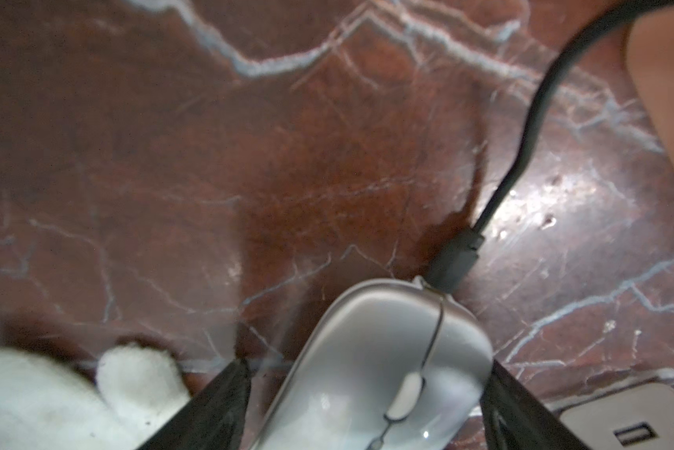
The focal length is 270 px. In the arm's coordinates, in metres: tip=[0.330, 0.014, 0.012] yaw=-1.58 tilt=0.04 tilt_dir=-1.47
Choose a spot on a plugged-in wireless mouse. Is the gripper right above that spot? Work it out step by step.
Plugged-in wireless mouse: pixel (381, 391)
Spot straight below the gripper: (362, 372)
Offset right in the picture ≈ 0.004 m
Offset up in the picture ≈ 0.018 m, ignoring height (the point only appears below the landing spot because of the viewpoint)
Picture right, in the arm's axes = (cos(yaw), sin(yaw)) = (cos(-1.58), sin(-1.58)) = (-0.009, -1.000)
Picture up, in the arm's axes = (-sin(yaw), cos(yaw)) = (1.000, -0.009)
Move = offset right · picture right + offset up · picture up = 0.004 · (-0.009, -1.000) + 0.018 · (1.000, -0.009) = (0.018, -0.004) m
New position = tip + move = (0.330, 0.014) + (0.018, -0.004) = (0.348, 0.010) m
Length of the move = √(0.018² + (-0.004)²) = 0.018 m
Lined up (within 0.02 m)? 0.018 < 0.02, so yes
